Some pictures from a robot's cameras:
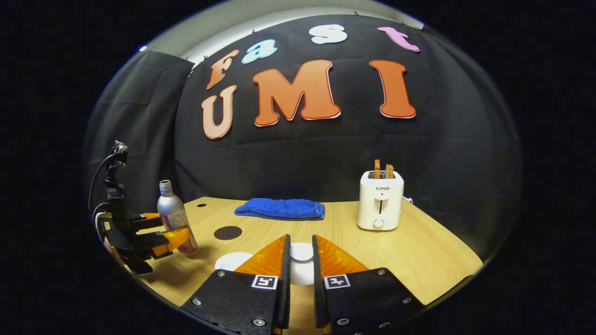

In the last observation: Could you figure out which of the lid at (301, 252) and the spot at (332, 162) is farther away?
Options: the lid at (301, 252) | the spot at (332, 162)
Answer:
the spot at (332, 162)
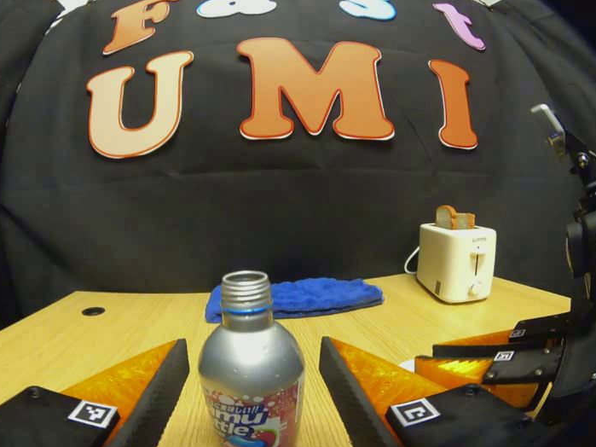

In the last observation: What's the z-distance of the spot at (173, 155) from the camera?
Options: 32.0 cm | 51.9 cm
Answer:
51.9 cm
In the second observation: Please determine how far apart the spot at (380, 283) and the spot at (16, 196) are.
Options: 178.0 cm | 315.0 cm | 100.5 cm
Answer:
100.5 cm
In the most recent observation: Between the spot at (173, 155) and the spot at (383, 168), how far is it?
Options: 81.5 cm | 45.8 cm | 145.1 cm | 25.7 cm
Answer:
45.8 cm
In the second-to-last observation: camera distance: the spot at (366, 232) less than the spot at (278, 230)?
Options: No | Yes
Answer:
Yes
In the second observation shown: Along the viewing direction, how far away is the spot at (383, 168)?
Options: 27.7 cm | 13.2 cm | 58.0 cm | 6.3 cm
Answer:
58.0 cm
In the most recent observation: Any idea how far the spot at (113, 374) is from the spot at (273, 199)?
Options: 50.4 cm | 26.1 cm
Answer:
50.4 cm
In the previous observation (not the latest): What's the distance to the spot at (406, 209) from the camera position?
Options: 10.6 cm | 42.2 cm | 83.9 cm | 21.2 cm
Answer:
42.2 cm
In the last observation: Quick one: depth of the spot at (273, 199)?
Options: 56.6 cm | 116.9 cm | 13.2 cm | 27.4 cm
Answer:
56.6 cm
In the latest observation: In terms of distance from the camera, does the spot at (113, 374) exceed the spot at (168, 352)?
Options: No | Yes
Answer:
No
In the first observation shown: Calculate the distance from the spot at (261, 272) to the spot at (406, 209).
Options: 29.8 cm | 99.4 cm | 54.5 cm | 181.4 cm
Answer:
54.5 cm
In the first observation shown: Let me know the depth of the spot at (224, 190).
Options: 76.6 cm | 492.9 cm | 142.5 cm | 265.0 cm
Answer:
76.6 cm
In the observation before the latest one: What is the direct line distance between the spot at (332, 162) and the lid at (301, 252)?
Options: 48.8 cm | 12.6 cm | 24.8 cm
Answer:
48.8 cm
